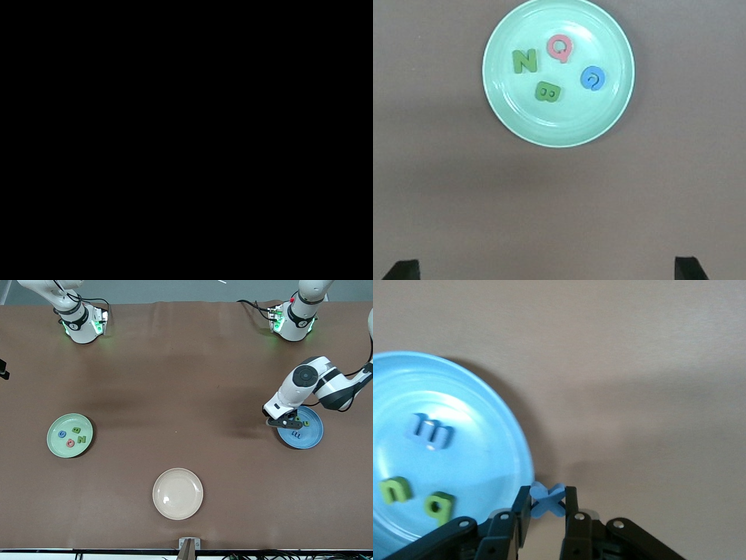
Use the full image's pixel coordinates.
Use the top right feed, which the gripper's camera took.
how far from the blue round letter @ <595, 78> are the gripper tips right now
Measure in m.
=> around 0.429 meters
